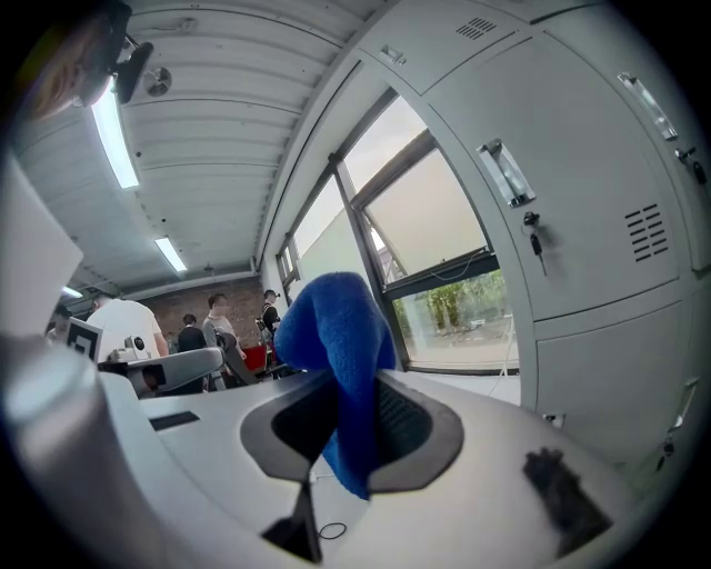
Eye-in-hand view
How much distance separates the camera from the surface at (x=251, y=211)? Use cm. A rough figure will do. Answer: ~231 cm.
Determine the distance from the cloth at (x=333, y=327) to the surface at (x=251, y=170). Use cm. A rough figure will do. Answer: ~247 cm.
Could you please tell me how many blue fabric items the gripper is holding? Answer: Just one.
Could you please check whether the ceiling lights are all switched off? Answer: No, they are on.
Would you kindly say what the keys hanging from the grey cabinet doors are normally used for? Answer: They are used to lock and unlock the cabinet doors.
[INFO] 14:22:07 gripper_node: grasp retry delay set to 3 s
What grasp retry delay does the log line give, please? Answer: 3 s
Need depth of the cloth at (x=333, y=327) from the camera. Use cm. A rough figure will do. Answer: ~10 cm.
